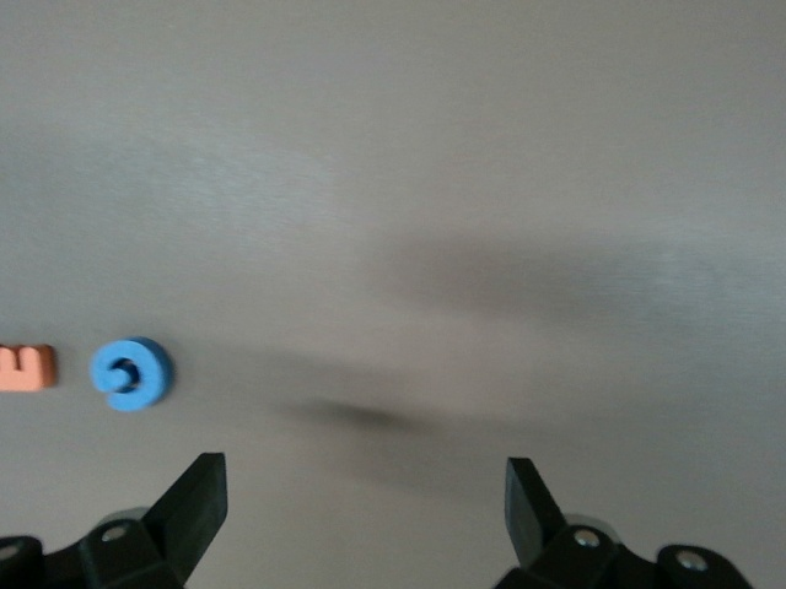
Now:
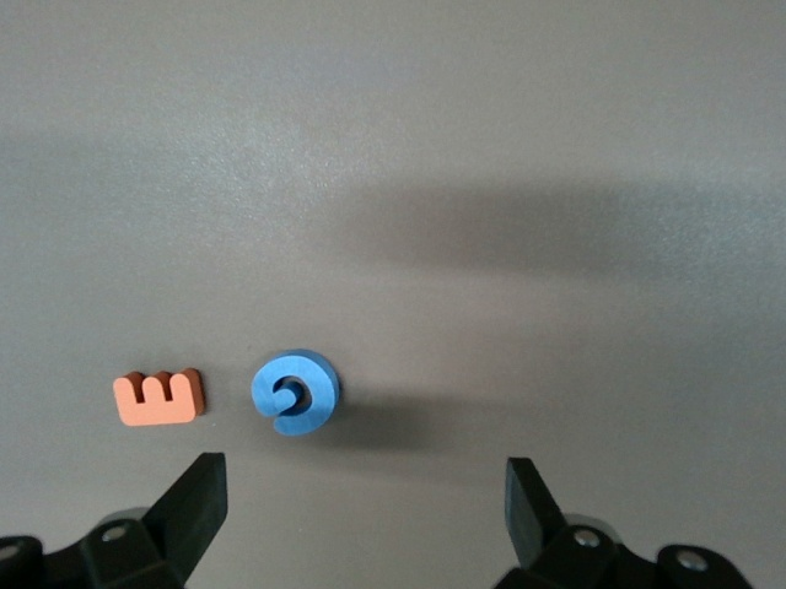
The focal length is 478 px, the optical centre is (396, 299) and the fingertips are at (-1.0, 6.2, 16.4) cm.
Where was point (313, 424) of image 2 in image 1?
[143, 402]
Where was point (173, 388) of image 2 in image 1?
[22, 359]
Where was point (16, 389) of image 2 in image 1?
out of view
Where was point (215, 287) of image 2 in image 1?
[72, 276]
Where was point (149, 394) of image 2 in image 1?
[2, 363]
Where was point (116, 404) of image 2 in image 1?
out of view
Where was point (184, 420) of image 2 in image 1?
[29, 388]
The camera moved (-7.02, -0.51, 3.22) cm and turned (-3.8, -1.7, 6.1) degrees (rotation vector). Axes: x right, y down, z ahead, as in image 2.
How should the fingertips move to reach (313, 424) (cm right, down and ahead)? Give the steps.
Same point in image 1: (143, 402)
Lens distortion: small
With the camera's turn undone = (143, 402) rotated by (3.8, 1.7, -6.1) degrees = (174, 393)
Shift in x = 174 - 313 = -139 px
Pixels from centre = 174 - 396 = -222 px
Depth = (focal length * move right - pixels from centre * move ahead) / shift = (478 * (-7.02) - (-222) * 3.22) / (-139) = (-3355.56 - (-714.84)) / (-139) = -2640.72 / (-139) = 19.0 cm
Right of the camera = (x - centre x) * depth / focal length = (313 - 396) * 19.0 / 478 = -3.3 cm
Down from the camera = (y - centre y) * depth / focal length = (424 - 299) * 19.0 / 478 = 5.0 cm
From the fingertips = (right, down, depth) - fingertips = (-3.3, 5.0, 19.0) - (-1.0, 6.2, 16.4) = (-2.3, -1.2, 2.6) cm
Between the fingers? no
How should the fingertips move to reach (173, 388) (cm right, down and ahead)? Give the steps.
Same point in image 1: (22, 359)
Lens distortion: small
With the camera's turn undone = (22, 359) rotated by (3.8, 1.7, -6.1) degrees = (54, 363)
Shift in x = 54 - 173 = -119 px
Pixels from centre = 54 - 396 = -342 px
Depth = (focal length * move right - pixels from centre * move ahead) / shift = (478 * (-7.02) - (-342) * 3.22) / (-119) = (-3355.56 - (-1101.24)) / (-119) = -2254.32 / (-119) = 18.9 cm
Right of the camera = (x - centre x) * depth / focal length = (173 - 396) * 18.9 / 478 = -8.8 cm
Down from the camera = (y - centre y) * depth / focal length = (388 - 299) * 18.9 / 478 = 3.5 cm
From the fingertips = (right, down, depth) - fingertips = (-8.8, 3.5, 18.9) - (-1.0, 6.2, 16.4) = (-7.8, -2.7, 2.5) cm
Between the fingers? no
